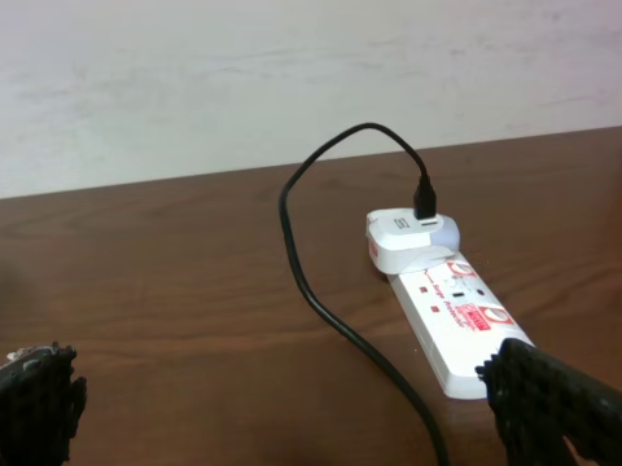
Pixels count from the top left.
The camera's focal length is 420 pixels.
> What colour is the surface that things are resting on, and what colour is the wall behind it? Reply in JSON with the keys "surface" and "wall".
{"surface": "brown", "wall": "white"}
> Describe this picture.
A black cable is plugged into a white unit at one end of a white power strip on a brown surface, with dark gripper fingers at the lower edges.
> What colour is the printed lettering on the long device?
The printed lettering on it is red.
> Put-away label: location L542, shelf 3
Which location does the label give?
The label gives location L542.
> Which is closer: the socket at pixel (458, 317), the surface at (38, 237)?
the socket at pixel (458, 317)
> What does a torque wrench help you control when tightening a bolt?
It helps you control how much turning force is applied to the bolt.
> For this image, determine the depth of the surface at (456, 326). A rough figure will do. Write numbers in words.
thirty centimetres
